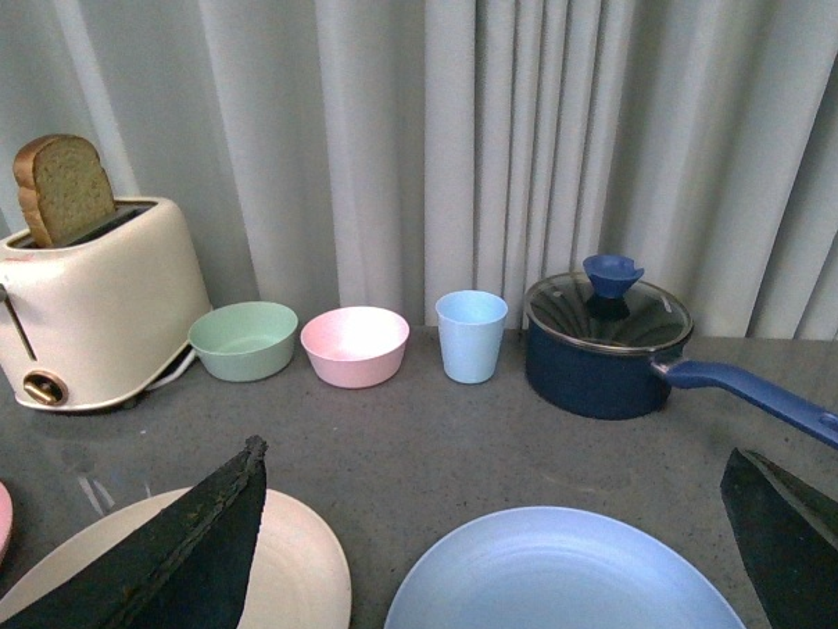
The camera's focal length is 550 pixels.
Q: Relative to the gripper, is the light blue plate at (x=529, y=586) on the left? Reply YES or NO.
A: NO
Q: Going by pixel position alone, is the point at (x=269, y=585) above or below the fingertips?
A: below
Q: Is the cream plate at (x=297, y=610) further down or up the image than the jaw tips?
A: down
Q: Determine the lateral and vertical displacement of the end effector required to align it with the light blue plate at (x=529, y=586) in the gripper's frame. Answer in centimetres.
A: 5.0 centimetres right and 26.9 centimetres down
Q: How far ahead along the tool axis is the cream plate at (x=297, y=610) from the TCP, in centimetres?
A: 14.5 centimetres
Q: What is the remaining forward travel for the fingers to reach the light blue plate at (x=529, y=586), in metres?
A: 0.169 metres
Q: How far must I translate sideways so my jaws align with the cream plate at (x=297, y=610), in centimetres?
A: 10.4 centimetres left
